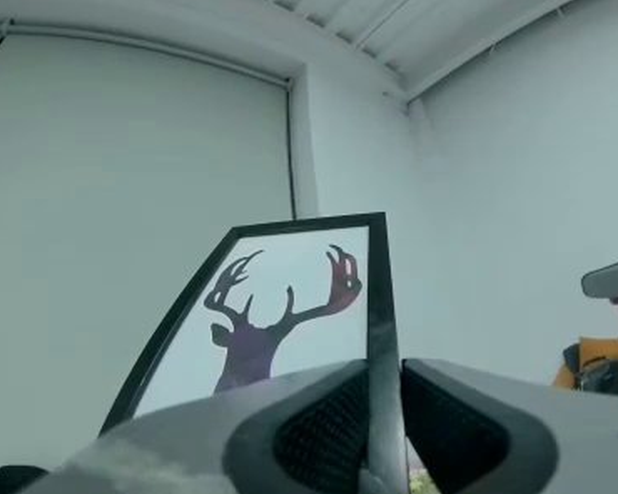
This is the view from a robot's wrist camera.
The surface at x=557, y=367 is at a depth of 36.8 inches.
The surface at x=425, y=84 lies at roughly 60.3 inches from the camera.
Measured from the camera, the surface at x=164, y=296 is 38.0 inches away.
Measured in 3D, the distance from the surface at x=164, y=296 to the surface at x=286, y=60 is 55.3 inches.
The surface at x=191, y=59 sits 47.1 inches from the camera.
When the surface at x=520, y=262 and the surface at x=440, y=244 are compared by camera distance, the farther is the surface at x=440, y=244.
